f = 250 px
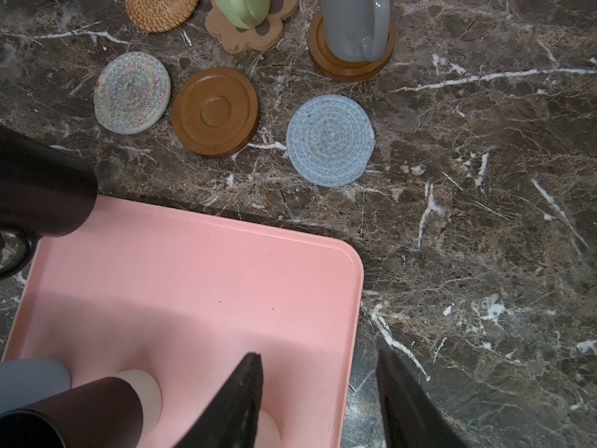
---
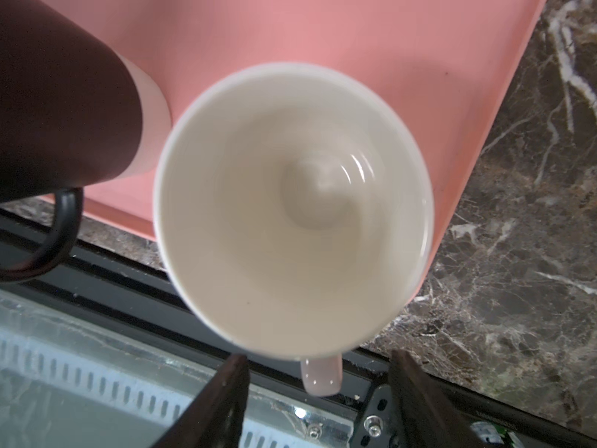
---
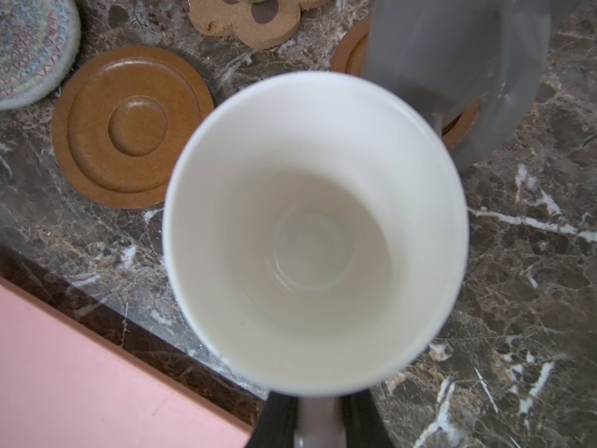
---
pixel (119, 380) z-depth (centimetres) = 17.3
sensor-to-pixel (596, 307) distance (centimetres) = 16.0
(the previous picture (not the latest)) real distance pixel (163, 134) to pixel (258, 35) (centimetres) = 8.4
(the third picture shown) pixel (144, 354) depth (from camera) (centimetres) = 17.8
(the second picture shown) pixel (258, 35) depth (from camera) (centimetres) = 15.7
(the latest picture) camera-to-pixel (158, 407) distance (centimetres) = 17.0
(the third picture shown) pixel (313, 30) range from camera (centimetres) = 19.2
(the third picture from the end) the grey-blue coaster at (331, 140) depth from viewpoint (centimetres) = 29.3
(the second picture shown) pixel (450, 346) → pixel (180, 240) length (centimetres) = 20.1
